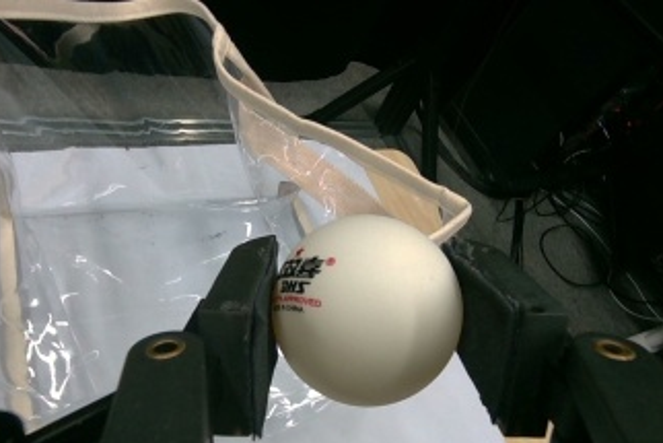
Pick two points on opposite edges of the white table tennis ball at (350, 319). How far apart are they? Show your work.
Real span ~ 3.7 cm
Endpoints: (283, 353), (452, 268)
Span in pixels = sqrt((452 - 283)**2 + (353 - 268)**2) = 189 px
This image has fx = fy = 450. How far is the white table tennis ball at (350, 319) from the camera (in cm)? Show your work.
Depth = focal length * real span / span in pixels = 450 * 3.7 / 189 = 8.8 cm
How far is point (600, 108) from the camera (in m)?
1.502
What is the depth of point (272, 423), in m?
0.325
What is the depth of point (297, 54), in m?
1.385
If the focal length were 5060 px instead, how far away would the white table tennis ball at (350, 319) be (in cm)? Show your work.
Depth = focal length * real span / span in pixels = 5060 * 3.7 / 189 = 99.1 cm
